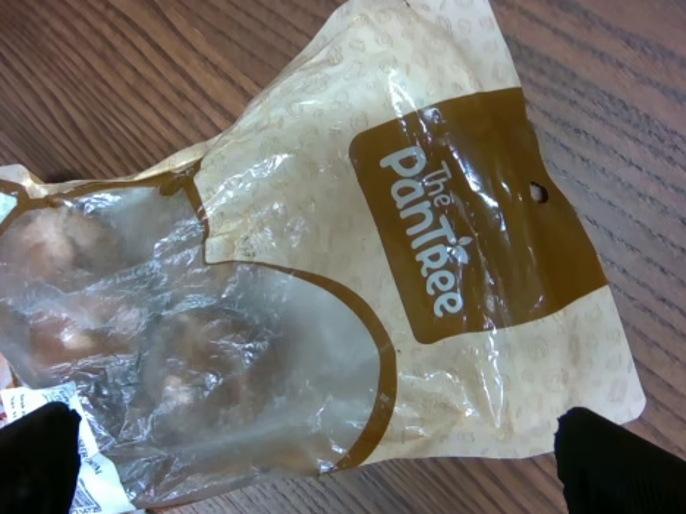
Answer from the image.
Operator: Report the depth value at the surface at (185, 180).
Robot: Approximately 14.1 centimeters.
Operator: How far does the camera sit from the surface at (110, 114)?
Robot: 17.8 centimeters from the camera.
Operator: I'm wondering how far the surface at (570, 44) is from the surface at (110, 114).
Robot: That's roughly 16.3 centimeters.
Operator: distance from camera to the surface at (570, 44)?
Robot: Around 15.2 centimeters.
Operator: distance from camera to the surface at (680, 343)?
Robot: Estimated at 15.1 centimeters.
